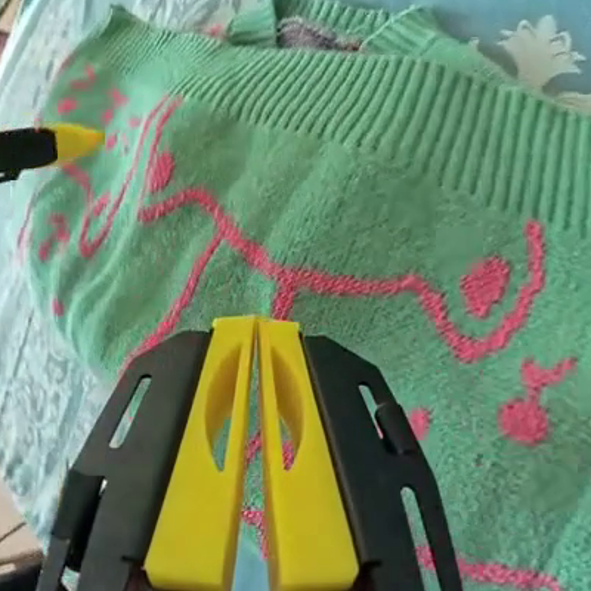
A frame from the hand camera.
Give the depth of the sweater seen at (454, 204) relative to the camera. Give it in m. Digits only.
0.20
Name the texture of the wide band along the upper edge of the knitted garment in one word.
Ribbed
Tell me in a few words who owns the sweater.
Can't tell from the photo.
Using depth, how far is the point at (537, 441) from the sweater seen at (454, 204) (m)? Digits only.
0.12
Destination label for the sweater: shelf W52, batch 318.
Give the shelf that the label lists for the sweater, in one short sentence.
The sweater should go to shelf W52.
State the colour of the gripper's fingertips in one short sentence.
The gripper's fingertips are yellow.
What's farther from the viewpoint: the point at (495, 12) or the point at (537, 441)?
point at (495, 12)
